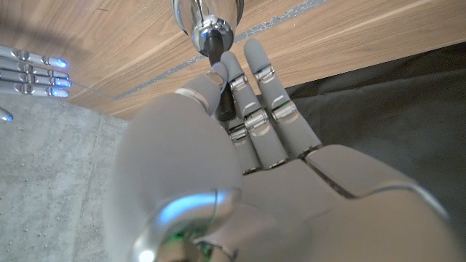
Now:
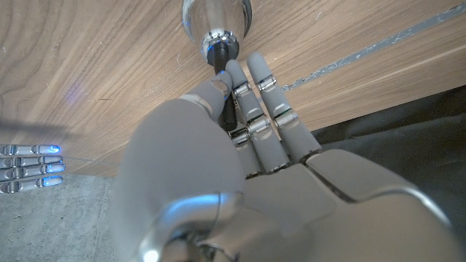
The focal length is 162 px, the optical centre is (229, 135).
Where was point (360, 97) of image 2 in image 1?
[332, 50]
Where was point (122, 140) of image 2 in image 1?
[117, 65]
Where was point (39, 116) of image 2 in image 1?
[42, 20]
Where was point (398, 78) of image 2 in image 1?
[363, 33]
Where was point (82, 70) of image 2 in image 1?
out of view
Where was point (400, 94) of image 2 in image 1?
[368, 54]
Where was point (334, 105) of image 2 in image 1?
[309, 55]
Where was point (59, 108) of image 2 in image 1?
[60, 12]
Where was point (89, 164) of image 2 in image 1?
[86, 92]
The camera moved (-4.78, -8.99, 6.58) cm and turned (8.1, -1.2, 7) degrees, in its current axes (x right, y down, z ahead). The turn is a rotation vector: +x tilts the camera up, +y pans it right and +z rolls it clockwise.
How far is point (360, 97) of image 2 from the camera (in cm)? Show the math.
Match in image 1: (332, 50)
Lens distortion: small, but non-square pixels can throw off triangulation
Estimated depth ≈ 36.0 cm
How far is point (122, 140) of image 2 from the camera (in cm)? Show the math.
Match in image 1: (117, 65)
Lens distortion: small, but non-square pixels can throw off triangulation
Estimated depth ≈ 43.0 cm
